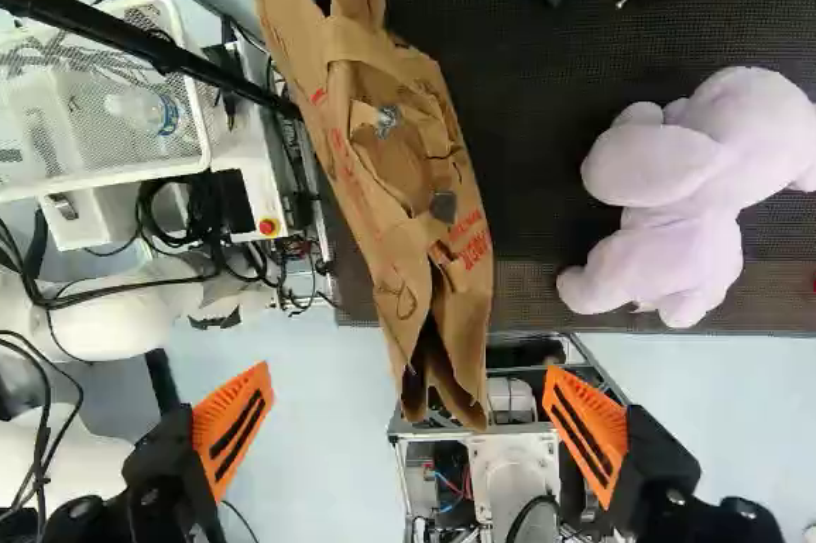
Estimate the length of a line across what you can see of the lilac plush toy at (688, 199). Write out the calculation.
Physical size ≈ 19.1 cm
Opposite edges: (607, 130), (741, 245)
Size in pixels = √((741 - 607)² + (245 - 130)²) = 177 px
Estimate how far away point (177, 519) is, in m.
0.098
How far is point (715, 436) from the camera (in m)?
1.191
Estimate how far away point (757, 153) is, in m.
0.274
